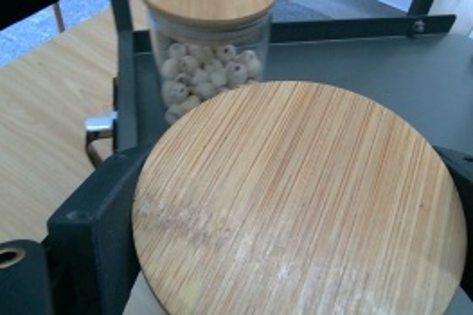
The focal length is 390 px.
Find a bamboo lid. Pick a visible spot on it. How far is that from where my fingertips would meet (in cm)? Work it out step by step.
Where the fingertips would meet: at (283, 169), depth ≈ 11.2 cm
Bamboo lid: at (299, 222), depth ≈ 6.6 cm
Forward = object depth - fingertip depth = 6.6 - 11.2 = -4.6 cm
Right of the fingertips ≈ -0.1 cm
Down from the fingertips ≈ 0.6 cm
Distance = √(forward² + right² + down²) = √((-4.6)² + (-0.1)² + 0.6²) = 4.6 cm
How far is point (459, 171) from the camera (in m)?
0.074
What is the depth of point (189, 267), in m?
0.062
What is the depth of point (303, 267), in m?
0.062
